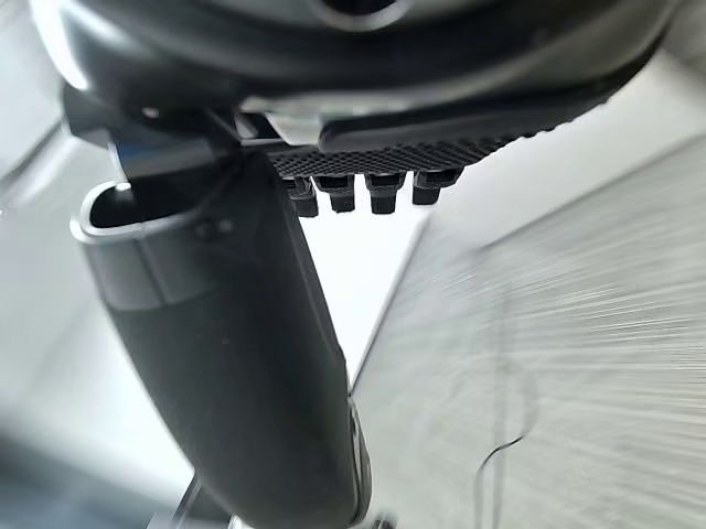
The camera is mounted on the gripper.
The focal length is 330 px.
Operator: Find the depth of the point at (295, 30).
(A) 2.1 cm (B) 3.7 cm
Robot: B
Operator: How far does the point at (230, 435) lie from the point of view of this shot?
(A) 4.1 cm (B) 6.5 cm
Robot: B
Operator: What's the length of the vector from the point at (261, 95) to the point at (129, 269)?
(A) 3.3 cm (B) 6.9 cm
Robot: A
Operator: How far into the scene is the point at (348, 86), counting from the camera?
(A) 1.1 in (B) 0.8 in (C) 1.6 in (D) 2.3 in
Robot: C
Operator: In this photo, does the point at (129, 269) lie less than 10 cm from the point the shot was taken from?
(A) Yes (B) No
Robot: A
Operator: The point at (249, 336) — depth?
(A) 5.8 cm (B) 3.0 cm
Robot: A
